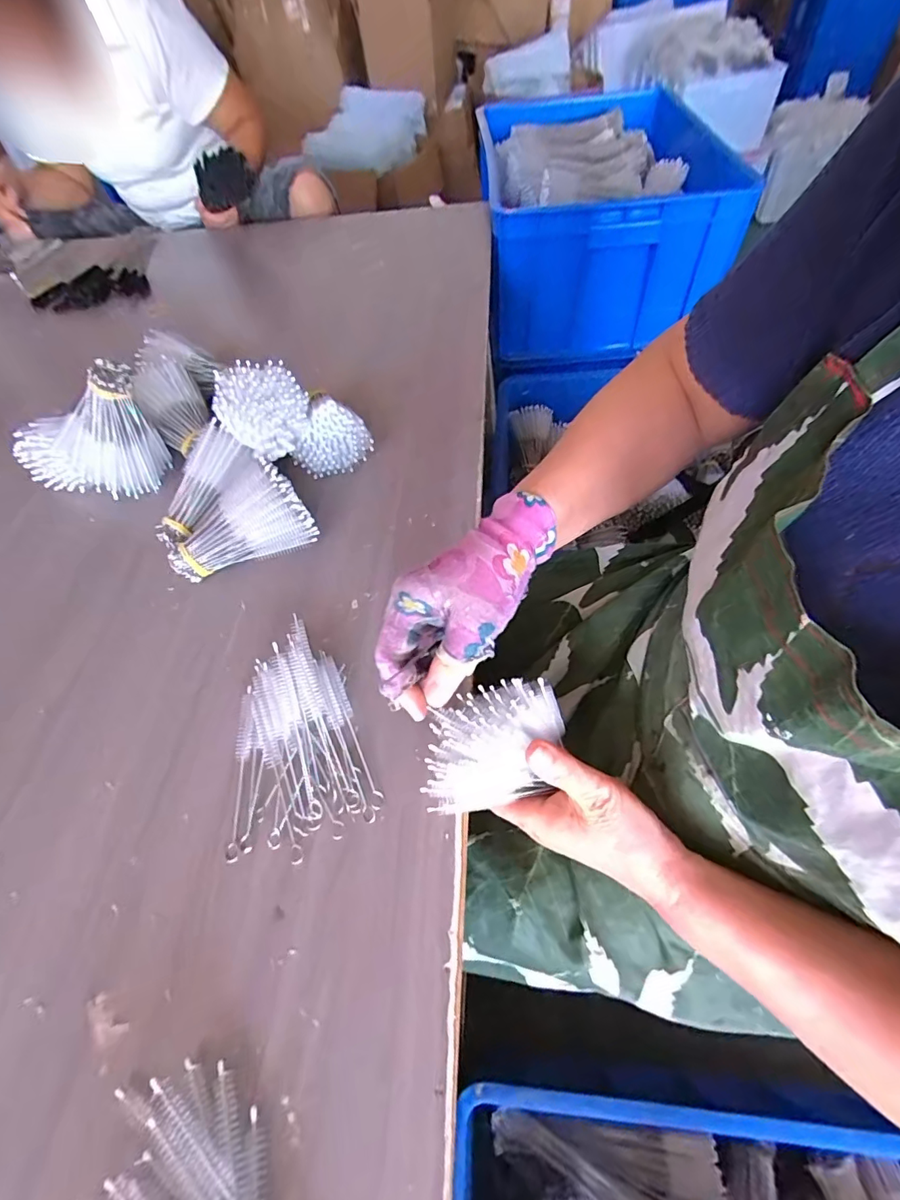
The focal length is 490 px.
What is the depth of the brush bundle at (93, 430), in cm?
49.3
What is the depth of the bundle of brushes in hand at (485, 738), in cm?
30.1
